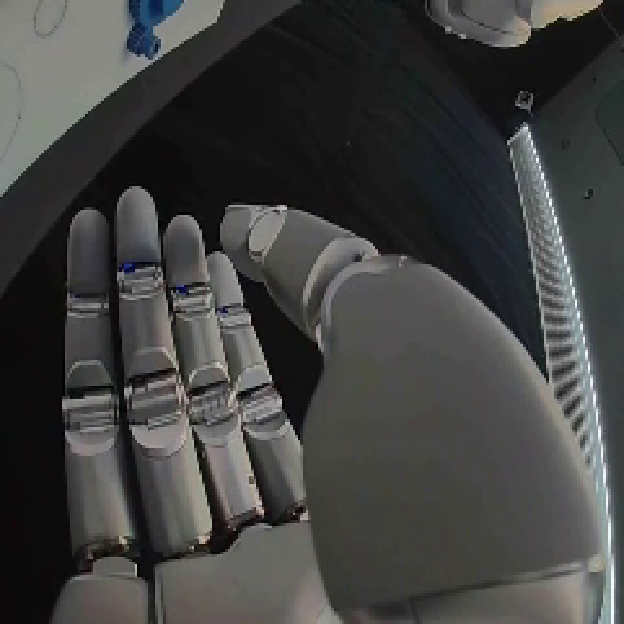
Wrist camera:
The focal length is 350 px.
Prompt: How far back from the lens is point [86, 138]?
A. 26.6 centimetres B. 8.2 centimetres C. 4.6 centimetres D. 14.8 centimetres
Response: A

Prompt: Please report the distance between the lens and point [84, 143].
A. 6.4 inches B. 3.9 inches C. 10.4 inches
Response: C

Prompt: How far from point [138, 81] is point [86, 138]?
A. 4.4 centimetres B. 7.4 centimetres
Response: B

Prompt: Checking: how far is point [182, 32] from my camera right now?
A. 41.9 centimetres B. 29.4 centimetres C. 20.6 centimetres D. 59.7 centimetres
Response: B

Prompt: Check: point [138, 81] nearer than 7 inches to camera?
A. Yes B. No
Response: B

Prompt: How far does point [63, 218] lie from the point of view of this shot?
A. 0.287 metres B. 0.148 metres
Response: A

